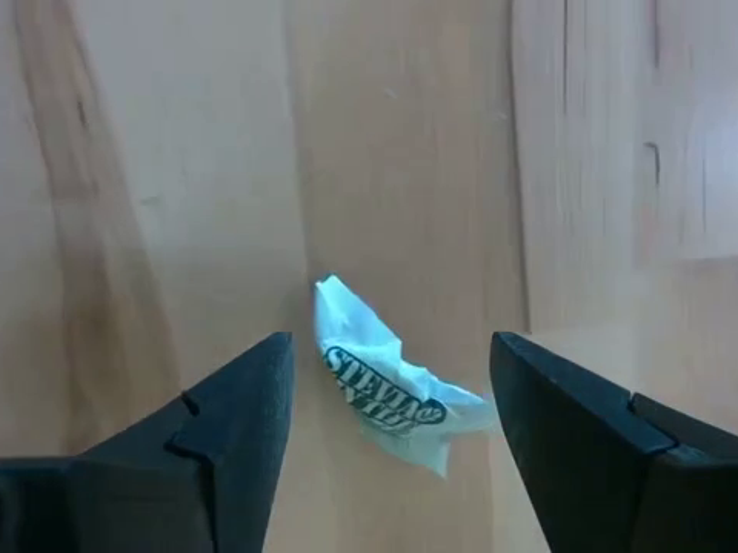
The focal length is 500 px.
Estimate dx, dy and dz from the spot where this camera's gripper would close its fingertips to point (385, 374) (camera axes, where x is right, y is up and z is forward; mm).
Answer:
(-4, -4, 3)

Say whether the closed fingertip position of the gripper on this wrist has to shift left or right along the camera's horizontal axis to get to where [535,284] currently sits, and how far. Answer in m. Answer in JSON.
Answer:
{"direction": "right", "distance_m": 0.035}

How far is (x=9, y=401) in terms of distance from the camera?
109 mm

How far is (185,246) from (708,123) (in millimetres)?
137

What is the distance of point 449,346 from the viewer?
0.128m

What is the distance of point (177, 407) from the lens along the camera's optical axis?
69mm

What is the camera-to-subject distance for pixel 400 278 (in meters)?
0.123

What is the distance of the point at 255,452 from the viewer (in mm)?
76

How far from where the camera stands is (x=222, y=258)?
114 mm

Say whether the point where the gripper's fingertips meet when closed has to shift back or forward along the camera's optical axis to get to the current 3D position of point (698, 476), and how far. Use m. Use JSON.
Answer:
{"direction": "back", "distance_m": 0.054}

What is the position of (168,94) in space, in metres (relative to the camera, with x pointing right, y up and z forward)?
(-0.043, 0.039, 0.107)

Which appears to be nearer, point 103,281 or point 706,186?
point 103,281

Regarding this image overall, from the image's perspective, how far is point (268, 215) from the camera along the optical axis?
11.4 centimetres

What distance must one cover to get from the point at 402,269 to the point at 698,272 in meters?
0.085

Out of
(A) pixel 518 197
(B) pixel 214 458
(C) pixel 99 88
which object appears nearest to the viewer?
(B) pixel 214 458

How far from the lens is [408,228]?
0.121 m

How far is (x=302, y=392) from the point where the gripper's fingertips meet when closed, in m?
0.029

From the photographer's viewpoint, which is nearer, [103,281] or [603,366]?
[103,281]

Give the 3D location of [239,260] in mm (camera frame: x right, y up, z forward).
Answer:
(-30, 4, 115)

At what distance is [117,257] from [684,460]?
109 mm

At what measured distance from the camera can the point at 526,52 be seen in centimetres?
12.1

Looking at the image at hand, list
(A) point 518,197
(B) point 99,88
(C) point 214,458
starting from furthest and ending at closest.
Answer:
1. (A) point 518,197
2. (B) point 99,88
3. (C) point 214,458

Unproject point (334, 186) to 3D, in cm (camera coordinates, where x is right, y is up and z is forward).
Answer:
(-0.8, 2.1, 11.6)

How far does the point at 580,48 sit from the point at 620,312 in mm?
69

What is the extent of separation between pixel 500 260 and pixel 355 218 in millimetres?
39

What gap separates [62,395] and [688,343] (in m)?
0.163

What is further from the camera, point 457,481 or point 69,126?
point 457,481
